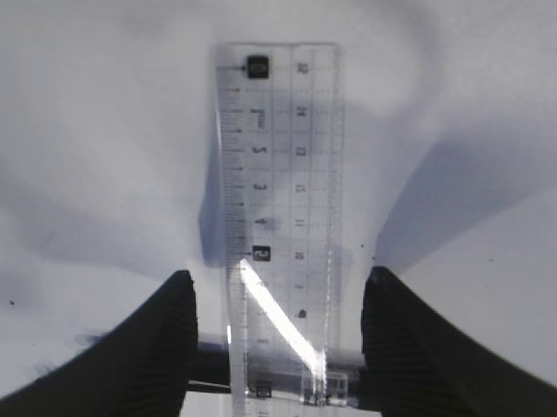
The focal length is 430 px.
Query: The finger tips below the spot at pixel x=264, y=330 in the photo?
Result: no
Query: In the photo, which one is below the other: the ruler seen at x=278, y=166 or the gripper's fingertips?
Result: the gripper's fingertips
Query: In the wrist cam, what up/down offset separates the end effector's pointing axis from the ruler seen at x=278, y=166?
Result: up 1.3 inches
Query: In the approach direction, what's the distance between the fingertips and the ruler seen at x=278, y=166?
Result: 0.2 inches
